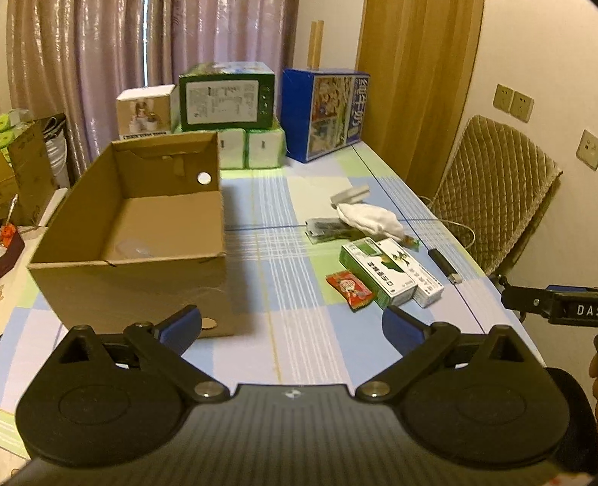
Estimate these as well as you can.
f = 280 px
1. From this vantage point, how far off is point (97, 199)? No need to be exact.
37 centimetres
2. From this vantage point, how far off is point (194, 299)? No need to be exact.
26 centimetres
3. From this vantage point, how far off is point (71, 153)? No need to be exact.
124 centimetres
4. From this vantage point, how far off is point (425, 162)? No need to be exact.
105 centimetres
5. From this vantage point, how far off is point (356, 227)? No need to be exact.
44 centimetres
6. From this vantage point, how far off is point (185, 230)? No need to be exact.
45 centimetres
